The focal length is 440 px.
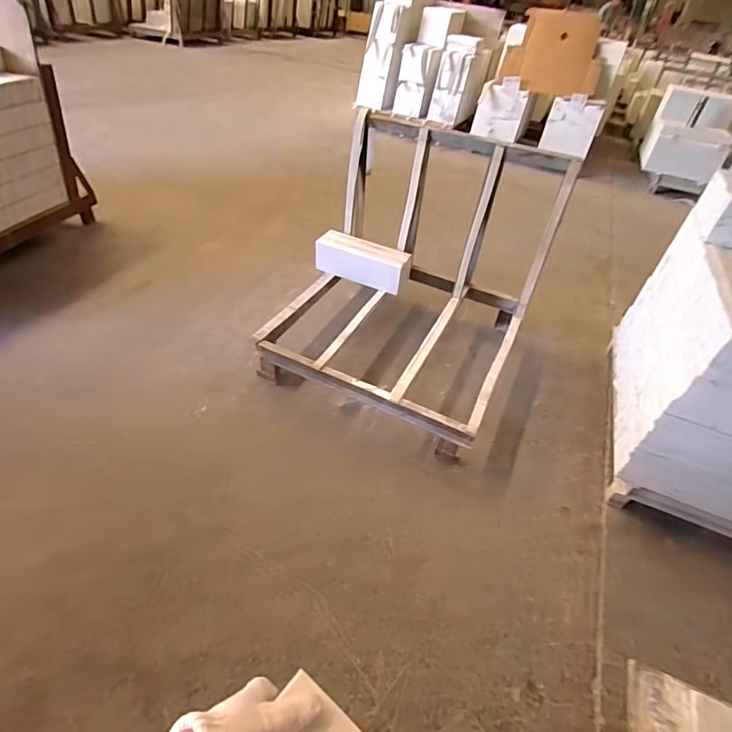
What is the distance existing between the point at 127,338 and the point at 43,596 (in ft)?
3.820

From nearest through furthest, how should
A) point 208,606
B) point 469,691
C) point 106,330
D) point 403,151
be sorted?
point 469,691
point 208,606
point 106,330
point 403,151

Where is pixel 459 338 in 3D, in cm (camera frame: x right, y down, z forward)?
(49.5, -14.7, 231.9)

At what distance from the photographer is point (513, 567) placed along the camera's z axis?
57.47 inches

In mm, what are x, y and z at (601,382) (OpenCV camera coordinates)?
(1151, 82, 2143)

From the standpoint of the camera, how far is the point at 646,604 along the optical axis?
1.360 m

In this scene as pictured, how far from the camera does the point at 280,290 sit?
2501mm

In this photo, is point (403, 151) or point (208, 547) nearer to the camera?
point (208, 547)

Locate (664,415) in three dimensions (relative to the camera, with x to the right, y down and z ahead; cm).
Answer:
(90.6, 15.1, 133.2)

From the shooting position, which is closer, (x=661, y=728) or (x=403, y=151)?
(x=661, y=728)

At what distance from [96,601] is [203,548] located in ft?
1.027

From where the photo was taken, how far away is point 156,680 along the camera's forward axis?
117.7 centimetres

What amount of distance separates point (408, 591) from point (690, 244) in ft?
5.153

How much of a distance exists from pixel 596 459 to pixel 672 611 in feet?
1.817

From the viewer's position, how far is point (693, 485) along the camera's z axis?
1.375m

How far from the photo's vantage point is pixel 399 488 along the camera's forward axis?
5.456 feet

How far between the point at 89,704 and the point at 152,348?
1.353 m

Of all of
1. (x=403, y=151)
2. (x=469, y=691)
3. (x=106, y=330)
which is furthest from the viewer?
(x=403, y=151)

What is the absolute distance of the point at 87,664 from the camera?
119.0 centimetres

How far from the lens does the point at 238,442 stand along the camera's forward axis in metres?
1.788

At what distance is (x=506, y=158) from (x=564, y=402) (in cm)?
111.3

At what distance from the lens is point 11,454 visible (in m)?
1.681

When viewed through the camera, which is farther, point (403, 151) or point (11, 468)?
point (403, 151)
